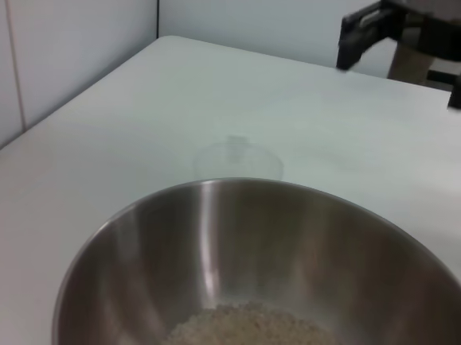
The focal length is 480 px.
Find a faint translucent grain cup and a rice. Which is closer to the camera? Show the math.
Faint translucent grain cup: pixel (238, 158), depth ~ 52.2 cm
Rice: pixel (254, 325), depth ~ 34.2 cm
Compare the depths: 34.2 < 52.2
Closer to the camera: rice
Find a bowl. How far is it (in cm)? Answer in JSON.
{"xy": [214, 250], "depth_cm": 34.8}
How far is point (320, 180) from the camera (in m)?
0.50
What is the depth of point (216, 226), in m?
0.34
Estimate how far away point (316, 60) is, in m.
0.78
